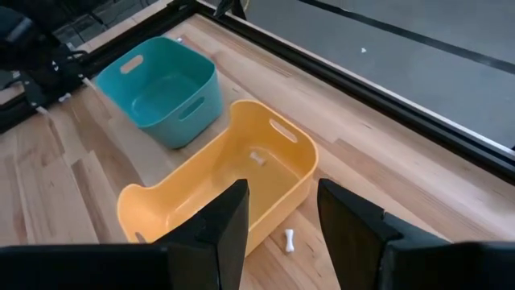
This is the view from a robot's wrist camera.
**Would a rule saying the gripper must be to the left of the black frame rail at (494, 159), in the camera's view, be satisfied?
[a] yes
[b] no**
[a] yes

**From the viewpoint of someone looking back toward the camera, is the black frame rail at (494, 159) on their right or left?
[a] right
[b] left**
[b] left

